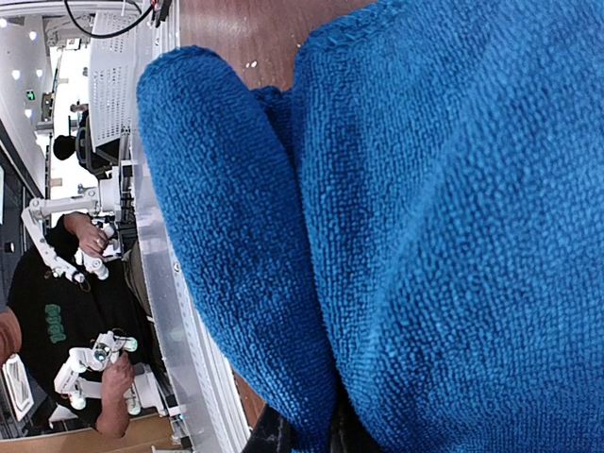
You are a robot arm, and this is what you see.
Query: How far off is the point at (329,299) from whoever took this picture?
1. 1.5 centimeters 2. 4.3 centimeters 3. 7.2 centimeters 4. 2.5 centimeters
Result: 3.
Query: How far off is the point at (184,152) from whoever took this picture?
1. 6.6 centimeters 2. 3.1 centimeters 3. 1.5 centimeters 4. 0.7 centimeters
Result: 1.
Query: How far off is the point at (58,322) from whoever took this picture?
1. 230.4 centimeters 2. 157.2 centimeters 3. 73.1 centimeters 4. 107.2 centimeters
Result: 3.
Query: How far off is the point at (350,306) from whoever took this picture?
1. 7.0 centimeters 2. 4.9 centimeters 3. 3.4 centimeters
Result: 1.
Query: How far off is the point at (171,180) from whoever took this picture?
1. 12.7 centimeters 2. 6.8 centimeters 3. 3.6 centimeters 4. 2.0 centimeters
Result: 2.
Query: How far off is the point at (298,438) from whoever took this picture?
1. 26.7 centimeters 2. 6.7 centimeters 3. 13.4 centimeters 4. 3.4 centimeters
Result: 2.
